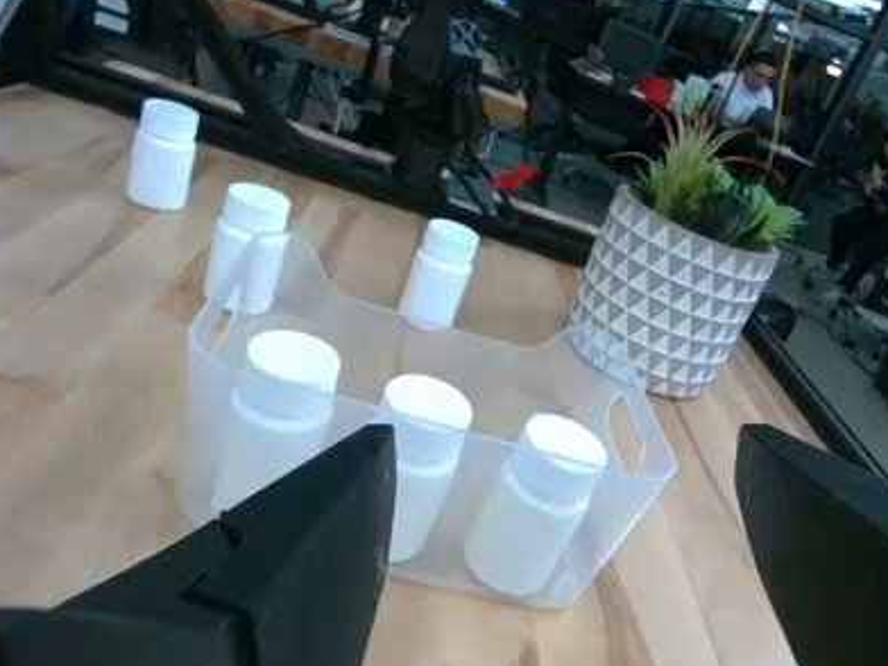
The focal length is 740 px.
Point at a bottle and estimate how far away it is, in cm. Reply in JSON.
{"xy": [535, 504], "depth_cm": 28.9}
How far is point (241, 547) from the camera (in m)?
0.068
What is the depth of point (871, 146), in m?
4.110
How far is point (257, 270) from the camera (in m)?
0.343
